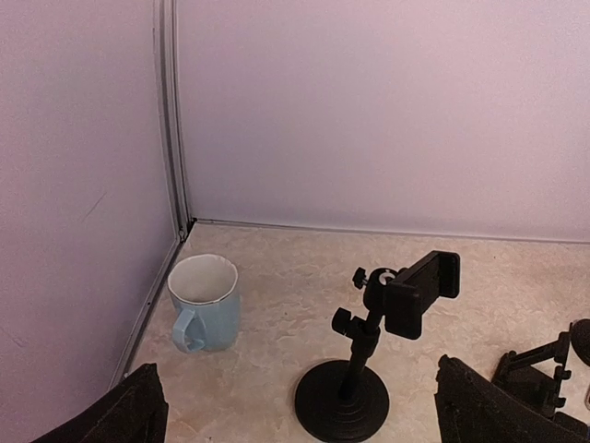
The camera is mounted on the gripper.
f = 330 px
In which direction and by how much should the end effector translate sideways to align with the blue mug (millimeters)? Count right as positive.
-115

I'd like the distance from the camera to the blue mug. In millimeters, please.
392

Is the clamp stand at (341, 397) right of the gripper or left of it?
right

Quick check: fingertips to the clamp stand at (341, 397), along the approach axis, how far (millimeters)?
146

